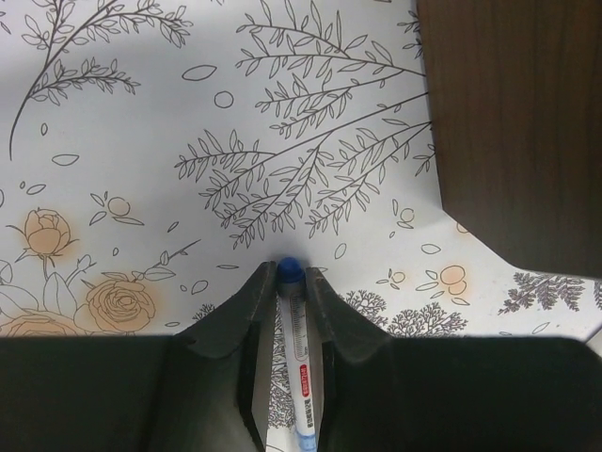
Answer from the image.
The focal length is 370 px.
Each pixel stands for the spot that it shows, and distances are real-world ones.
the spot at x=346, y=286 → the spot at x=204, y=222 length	65 mm.
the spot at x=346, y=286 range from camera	158 mm.
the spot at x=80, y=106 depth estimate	121 mm.
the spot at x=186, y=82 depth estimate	121 mm.
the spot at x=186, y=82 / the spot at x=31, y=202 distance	72 mm.
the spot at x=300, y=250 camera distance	149 mm.
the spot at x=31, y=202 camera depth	132 mm.
